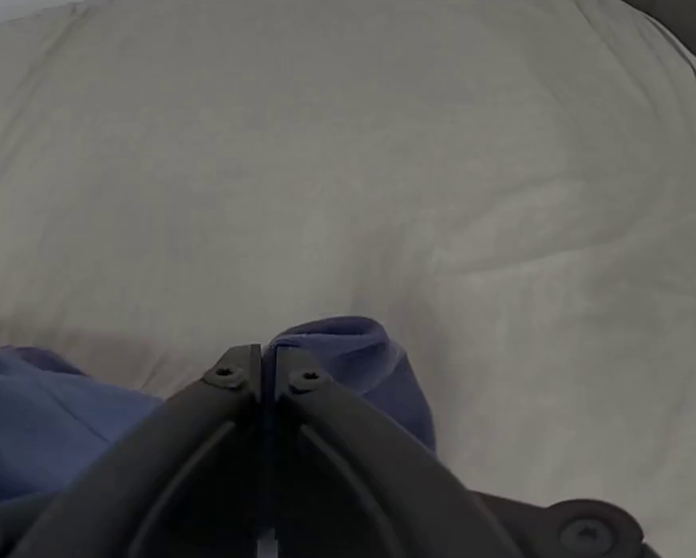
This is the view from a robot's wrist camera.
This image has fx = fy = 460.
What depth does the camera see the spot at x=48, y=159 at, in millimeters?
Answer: Depth: 450 mm.
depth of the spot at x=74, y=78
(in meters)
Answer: It's 0.557 m away.
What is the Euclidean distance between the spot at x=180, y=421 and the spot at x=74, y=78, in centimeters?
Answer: About 69.0 cm apart.
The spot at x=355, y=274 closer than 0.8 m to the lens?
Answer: Yep.
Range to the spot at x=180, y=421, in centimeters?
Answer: 8.2 cm, roughly.
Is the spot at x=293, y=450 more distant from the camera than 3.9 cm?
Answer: Yep.
